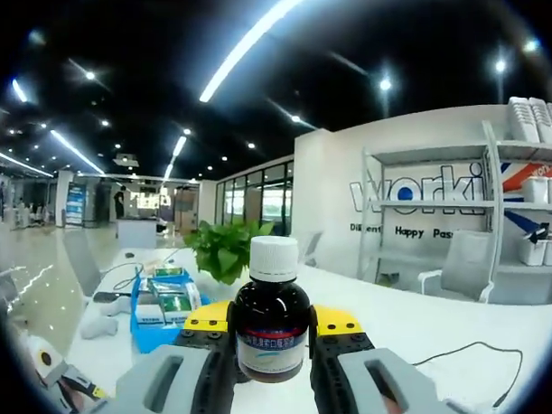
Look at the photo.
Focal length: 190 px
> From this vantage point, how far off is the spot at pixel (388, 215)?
2.19 metres
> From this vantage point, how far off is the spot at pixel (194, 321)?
0.08 metres
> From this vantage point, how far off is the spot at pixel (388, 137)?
2.21 metres
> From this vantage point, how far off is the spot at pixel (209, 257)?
0.62 metres
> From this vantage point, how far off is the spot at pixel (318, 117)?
2.92 metres
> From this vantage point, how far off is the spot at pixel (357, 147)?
2.65 metres
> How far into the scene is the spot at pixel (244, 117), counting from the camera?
3.14 metres
